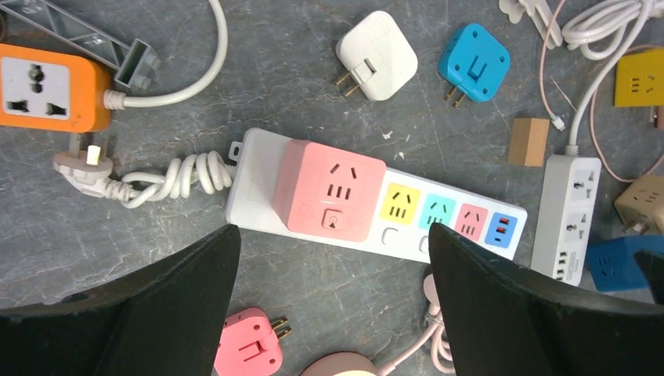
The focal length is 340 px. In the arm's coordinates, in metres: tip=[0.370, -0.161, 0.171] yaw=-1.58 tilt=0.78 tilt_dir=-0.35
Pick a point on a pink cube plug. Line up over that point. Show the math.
Pink cube plug: at (333, 188)
Going straight down, the gripper lands at: (299, 202)
Error right in the image ≈ 0.023 m
Error up in the image ≈ 0.008 m
Image right, in the arm's axes = (cos(yaw), sin(yaw)) = (cos(-1.58), sin(-1.58)) = (-0.009, -1.000)
Image up, in the arm's axes = (-sin(yaw), cos(yaw)) = (1.000, -0.009)
Move = error right · image right + error up · image up = 0.023 · (-0.009, -1.000) + 0.008 · (1.000, -0.009) = (0.008, -0.023) m
Goal = tip + move = (0.370, -0.161) + (0.008, -0.023) = (0.378, -0.184) m
Distance to move = √(0.008² + (-0.023)²) = 0.024 m
Already lined up (within 0.02 m)? 0.024 ≥ 0.02, so no
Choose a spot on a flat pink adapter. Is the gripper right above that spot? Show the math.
Flat pink adapter: at (246, 345)
Going straight down, the gripper lands at: (299, 202)
Error right in the image ≈ -0.036 m
Error up in the image ≈ -0.142 m
Image right, in the arm's axes = (cos(yaw), sin(yaw)) = (cos(-1.58), sin(-1.58)) = (-0.009, -1.000)
Image up, in the arm's axes = (-sin(yaw), cos(yaw)) = (1.000, -0.009)
Move = error right · image right + error up · image up = -0.036 · (-0.009, -1.000) + (-0.142) · (1.000, -0.009) = (-0.142, 0.037) m
Goal = tip + move = (0.370, -0.161) + (-0.142, 0.037) = (0.228, -0.124) m
Distance to move = √((-0.142)² + 0.037²) = 0.147 m
Lined up (within 0.02 m)? 0.147 ≥ 0.02, so no
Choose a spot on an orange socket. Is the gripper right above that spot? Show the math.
Orange socket: at (47, 86)
Going straight down, the gripper lands at: (299, 202)
Error right in the image ≈ -0.148 m
Error up in the image ≈ 0.075 m
Image right, in the arm's axes = (cos(yaw), sin(yaw)) = (cos(-1.58), sin(-1.58)) = (-0.009, -1.000)
Image up, in the arm's axes = (-sin(yaw), cos(yaw)) = (1.000, -0.009)
Move = error right · image right + error up · image up = -0.148 · (-0.009, -1.000) + 0.075 · (1.000, -0.009) = (0.076, 0.147) m
Goal = tip + move = (0.370, -0.161) + (0.076, 0.147) = (0.446, -0.014) m
Distance to move = √(0.076² + 0.147²) = 0.165 m
Lined up (within 0.02 m)? 0.165 ≥ 0.02, so no
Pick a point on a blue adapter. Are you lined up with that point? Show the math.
Blue adapter: at (474, 63)
Going straight down, the gripper lands at: (299, 202)
Error right in the image ≈ 0.187 m
Error up in the image ≈ 0.110 m
Image right, in the arm's axes = (cos(yaw), sin(yaw)) = (cos(-1.58), sin(-1.58)) = (-0.009, -1.000)
Image up, in the arm's axes = (-sin(yaw), cos(yaw)) = (1.000, -0.009)
Move = error right · image right + error up · image up = 0.187 · (-0.009, -1.000) + 0.110 · (1.000, -0.009) = (0.108, -0.188) m
Goal = tip + move = (0.370, -0.161) + (0.108, -0.188) = (0.478, -0.349) m
Distance to move = √(0.108² + (-0.188)²) = 0.217 m
Lined up (within 0.02 m)? 0.217 ≥ 0.02, so no
